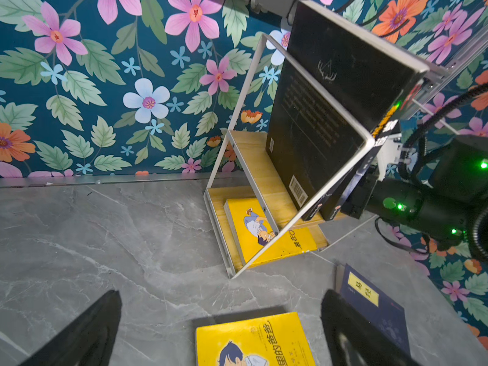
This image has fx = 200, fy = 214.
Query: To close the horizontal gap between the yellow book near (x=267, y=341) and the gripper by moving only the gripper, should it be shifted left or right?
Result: right
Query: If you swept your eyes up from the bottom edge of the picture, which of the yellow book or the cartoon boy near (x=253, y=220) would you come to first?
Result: the yellow book
